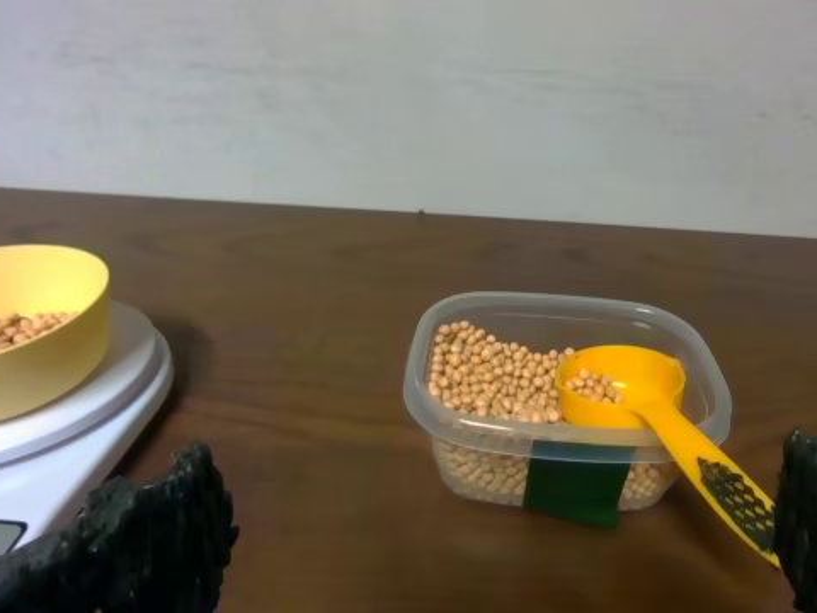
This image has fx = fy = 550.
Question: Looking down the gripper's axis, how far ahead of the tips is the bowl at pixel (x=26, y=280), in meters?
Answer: 0.221 meters.

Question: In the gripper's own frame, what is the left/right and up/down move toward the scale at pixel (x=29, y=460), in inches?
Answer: 8.8 inches to the left and 4.3 inches down.

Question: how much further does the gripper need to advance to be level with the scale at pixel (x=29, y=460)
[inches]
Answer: 5.4 inches.

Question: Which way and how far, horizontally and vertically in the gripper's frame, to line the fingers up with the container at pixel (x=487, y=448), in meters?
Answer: 0.001 meters to the left and 0.087 meters down.

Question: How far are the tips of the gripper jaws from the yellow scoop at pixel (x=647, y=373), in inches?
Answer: 8.7 inches.

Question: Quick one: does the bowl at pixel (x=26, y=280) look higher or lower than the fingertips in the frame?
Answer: Higher.

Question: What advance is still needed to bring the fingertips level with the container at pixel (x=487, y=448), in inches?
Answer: 4.8 inches.

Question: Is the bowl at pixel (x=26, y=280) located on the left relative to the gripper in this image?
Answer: Yes.

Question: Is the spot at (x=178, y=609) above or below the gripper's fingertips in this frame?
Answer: Below.

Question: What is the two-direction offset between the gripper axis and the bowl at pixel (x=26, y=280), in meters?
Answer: 0.270 meters to the left and 0.049 meters down.

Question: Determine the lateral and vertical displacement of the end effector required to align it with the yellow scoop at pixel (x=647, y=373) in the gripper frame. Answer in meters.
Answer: 0.085 meters to the right and 0.087 meters down.

